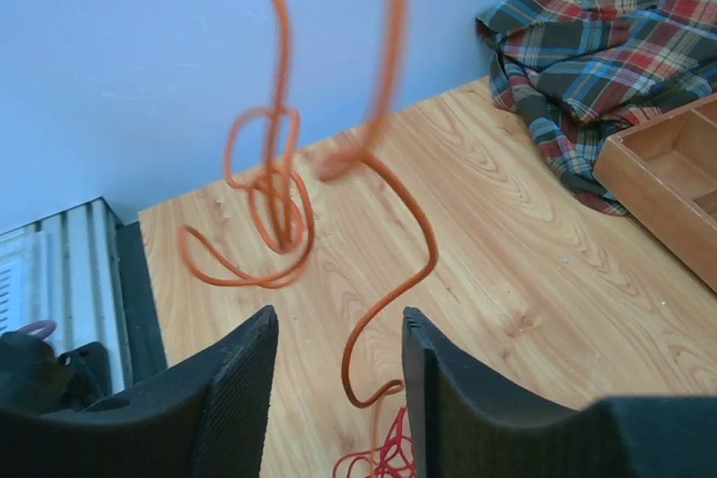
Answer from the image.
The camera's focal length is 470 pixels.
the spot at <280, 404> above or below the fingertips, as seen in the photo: Below.
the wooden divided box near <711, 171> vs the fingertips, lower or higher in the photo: Higher.
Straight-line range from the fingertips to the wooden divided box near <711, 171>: 0.44 m.
